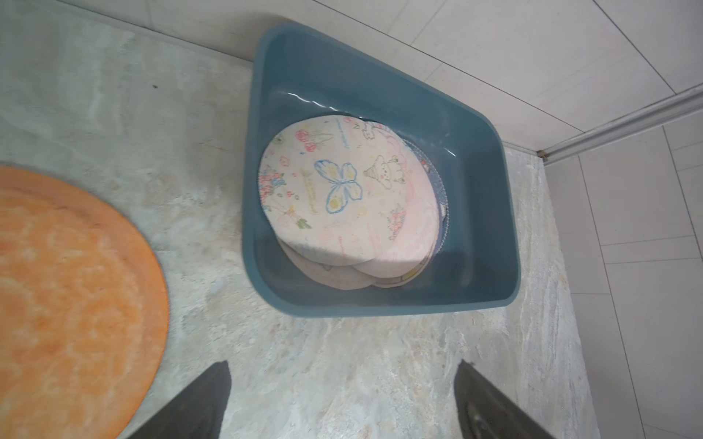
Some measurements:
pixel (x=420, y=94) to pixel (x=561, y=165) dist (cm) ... 51.9
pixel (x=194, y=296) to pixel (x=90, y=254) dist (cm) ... 7.5
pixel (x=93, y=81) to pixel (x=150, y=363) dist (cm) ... 21.9
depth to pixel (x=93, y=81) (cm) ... 20.3
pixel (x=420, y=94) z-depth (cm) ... 31.1
